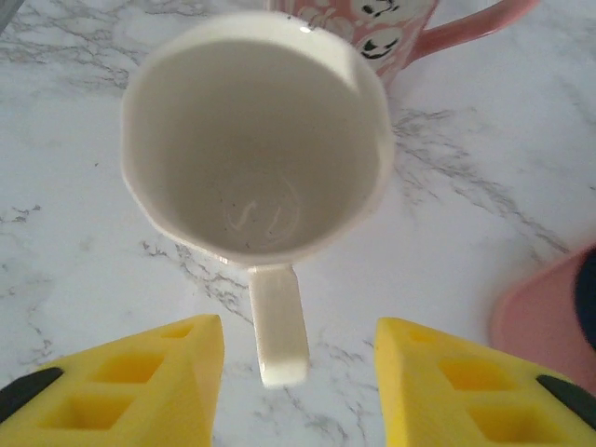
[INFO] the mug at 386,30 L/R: Right
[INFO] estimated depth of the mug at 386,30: 15.5 cm
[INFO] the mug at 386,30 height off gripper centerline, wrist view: Up by 6.8 cm
